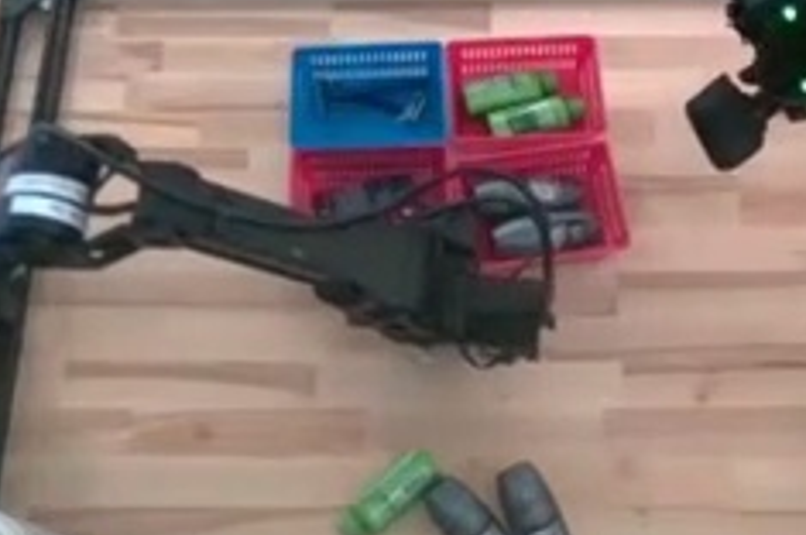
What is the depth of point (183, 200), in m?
0.709
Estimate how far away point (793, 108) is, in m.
0.852
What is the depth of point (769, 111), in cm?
86.4
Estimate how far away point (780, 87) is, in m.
0.846
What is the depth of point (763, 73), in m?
0.865
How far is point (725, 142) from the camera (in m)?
0.831
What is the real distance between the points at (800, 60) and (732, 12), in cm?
6.3
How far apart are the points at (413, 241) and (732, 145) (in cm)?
25.4
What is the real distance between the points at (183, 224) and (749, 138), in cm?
42.7
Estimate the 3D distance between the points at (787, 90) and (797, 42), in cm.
3.9
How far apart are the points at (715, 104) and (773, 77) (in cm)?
6.1
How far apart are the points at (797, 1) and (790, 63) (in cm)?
10.0
